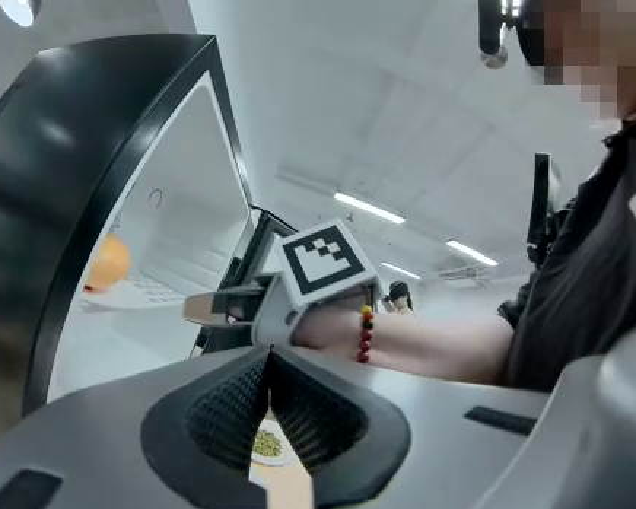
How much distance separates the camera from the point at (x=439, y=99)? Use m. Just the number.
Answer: 2.22
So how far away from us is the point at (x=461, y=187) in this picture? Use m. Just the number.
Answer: 3.39
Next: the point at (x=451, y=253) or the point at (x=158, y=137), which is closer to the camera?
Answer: point at (x=158, y=137)
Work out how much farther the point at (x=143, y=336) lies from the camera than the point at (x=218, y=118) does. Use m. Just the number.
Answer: 0.21
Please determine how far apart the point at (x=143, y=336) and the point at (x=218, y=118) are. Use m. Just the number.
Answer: 0.50
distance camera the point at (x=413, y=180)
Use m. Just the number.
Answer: 3.59
